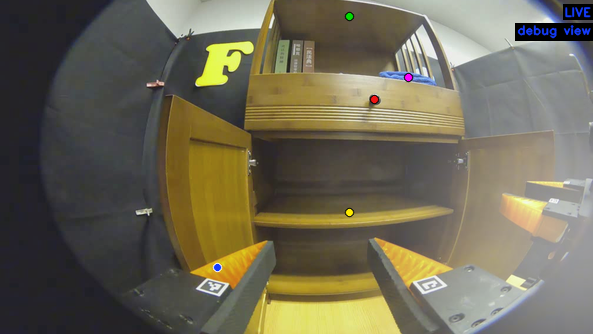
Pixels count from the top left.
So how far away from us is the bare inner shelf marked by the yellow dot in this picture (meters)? ~0.473 m
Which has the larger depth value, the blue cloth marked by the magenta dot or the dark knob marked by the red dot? the blue cloth
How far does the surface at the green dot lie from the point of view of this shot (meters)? ~0.477 m
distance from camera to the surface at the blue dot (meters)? ~0.101 m
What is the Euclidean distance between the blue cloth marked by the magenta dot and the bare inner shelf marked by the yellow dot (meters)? ~0.482 m
